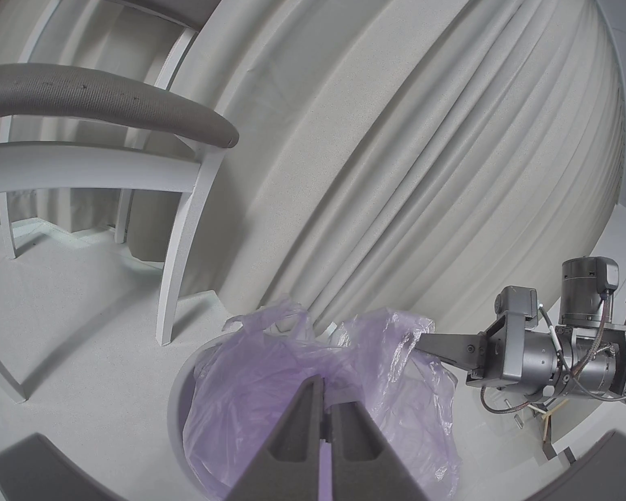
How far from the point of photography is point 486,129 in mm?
457

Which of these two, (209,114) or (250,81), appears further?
(250,81)

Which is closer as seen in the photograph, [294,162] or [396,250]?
[294,162]

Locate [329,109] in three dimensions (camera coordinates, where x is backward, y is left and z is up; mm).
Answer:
(-379, -30, 284)

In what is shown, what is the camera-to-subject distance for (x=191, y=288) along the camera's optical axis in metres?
0.527

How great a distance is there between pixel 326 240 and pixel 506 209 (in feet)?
2.187

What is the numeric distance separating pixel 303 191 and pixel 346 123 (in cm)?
16.0

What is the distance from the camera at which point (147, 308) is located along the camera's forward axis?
1.371ft

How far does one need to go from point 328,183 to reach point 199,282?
42.3 cm

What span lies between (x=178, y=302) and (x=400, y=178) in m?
0.628

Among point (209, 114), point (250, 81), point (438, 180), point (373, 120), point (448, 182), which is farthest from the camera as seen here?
point (448, 182)

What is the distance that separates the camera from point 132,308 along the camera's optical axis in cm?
39.2

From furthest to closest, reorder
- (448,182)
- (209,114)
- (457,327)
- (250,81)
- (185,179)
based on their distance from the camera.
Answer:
(457,327) → (448,182) → (250,81) → (185,179) → (209,114)

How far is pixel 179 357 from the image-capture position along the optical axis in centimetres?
37.4

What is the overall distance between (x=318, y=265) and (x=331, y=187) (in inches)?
7.56

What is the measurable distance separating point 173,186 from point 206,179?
42 mm

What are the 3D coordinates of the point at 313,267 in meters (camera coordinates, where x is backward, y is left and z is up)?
(-0.522, 0.000, -0.041)

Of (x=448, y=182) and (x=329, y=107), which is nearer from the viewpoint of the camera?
(x=329, y=107)

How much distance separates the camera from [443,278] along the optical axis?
0.688m

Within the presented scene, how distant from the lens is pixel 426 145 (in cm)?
39.3

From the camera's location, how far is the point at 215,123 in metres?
0.192

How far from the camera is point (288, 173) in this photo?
1.417ft

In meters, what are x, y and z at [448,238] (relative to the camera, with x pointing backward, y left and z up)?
(-0.589, -0.425, 0.044)
